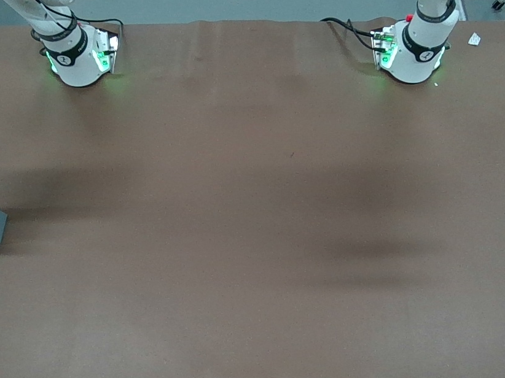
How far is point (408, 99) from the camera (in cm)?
126.1
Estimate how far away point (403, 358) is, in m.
0.99
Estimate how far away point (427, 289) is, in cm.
104.8
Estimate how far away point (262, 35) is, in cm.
134.3
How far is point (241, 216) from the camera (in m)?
1.13
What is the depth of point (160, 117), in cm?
125.1
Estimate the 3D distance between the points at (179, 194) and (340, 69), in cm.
65.8
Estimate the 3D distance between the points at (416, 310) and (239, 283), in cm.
45.6
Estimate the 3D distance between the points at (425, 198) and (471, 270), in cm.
22.4
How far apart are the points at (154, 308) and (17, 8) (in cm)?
83.7
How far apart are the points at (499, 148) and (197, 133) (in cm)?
89.4
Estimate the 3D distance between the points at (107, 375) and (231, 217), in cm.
50.7
